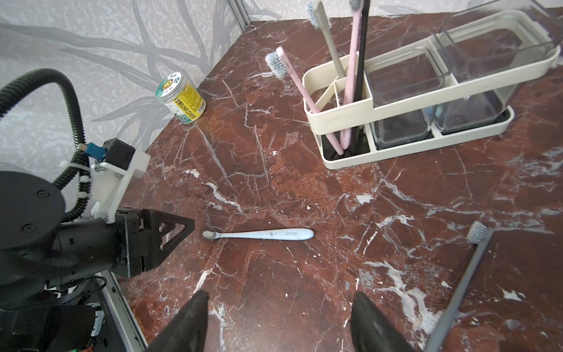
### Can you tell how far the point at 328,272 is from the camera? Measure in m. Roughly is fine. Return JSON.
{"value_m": 0.27}

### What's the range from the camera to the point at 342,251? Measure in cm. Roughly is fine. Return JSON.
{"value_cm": 28}

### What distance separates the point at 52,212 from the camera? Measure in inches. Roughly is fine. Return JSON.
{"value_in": 6}

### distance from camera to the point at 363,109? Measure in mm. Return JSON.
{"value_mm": 237}

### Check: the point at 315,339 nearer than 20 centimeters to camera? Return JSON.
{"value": false}

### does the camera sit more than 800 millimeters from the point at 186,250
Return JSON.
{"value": false}

